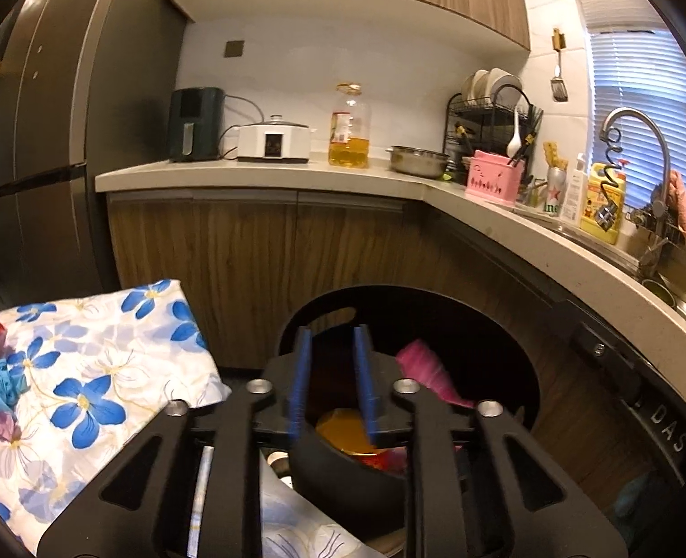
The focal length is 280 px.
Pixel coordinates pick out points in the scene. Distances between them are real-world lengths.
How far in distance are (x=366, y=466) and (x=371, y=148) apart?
49.43 inches

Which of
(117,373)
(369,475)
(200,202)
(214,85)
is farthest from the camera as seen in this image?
(214,85)

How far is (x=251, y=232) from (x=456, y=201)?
521mm

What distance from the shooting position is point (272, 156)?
82.7 cm

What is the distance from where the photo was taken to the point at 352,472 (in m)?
0.120

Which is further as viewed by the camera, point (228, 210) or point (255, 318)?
point (255, 318)

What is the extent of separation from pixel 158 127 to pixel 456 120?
4.507 feet

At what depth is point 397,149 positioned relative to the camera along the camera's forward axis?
101.2 cm

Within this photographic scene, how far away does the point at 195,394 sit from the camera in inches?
8.69

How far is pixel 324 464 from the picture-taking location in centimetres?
13.3

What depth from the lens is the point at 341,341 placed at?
0.305 metres

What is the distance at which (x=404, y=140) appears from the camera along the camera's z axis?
3.817 feet

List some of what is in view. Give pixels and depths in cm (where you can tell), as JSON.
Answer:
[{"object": "blue-flowered cloth", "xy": [102, 369]}, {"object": "stone counter", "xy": [515, 220], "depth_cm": 36.7}, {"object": "black trash bin", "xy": [509, 342], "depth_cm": 23.4}, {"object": "pink plastic bag", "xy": [423, 369]}]

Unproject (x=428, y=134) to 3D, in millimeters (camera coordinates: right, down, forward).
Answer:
(424, -697, 1163)

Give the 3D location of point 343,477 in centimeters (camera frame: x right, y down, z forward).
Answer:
(0.1, 11.3, 12.7)

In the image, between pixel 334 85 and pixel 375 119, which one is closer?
pixel 334 85

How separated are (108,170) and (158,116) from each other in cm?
40.6

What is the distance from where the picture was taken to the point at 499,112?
32.16 inches
